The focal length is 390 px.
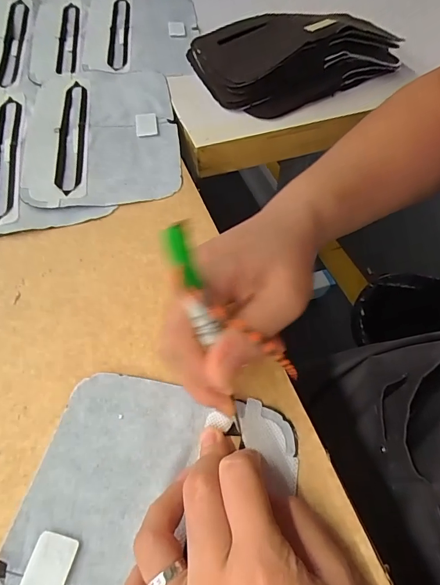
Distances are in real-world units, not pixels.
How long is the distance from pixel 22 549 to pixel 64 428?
2.21 inches

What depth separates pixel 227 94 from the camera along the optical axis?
0.369 meters

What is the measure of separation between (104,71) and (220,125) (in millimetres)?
149

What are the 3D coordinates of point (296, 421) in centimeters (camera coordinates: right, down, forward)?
(4.2, 7.1, 21.3)

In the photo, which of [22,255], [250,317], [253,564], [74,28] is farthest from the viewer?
[74,28]

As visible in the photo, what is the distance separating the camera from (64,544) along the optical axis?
7.04 inches

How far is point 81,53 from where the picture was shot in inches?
16.71

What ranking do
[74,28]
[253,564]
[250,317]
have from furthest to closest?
[74,28]
[250,317]
[253,564]

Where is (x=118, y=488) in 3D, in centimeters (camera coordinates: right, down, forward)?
(-5.1, 10.0, 19.6)

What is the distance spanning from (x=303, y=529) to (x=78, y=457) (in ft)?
0.386

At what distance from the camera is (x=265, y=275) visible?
0.608ft

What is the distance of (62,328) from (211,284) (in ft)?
0.418

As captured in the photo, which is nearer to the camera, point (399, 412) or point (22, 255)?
point (22, 255)

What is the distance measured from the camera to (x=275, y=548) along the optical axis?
143mm

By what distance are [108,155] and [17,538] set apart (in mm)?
283

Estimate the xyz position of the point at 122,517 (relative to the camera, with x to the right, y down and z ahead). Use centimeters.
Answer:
(-4.8, 11.1, 18.9)

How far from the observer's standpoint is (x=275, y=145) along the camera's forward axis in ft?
1.242

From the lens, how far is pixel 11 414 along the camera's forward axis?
21.8 cm

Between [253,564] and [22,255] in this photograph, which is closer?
[253,564]

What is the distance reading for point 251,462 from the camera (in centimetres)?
16.5

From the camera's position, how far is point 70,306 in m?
0.259

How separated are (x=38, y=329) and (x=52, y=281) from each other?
3.9cm

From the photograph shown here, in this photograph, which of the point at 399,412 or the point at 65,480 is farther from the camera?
the point at 399,412
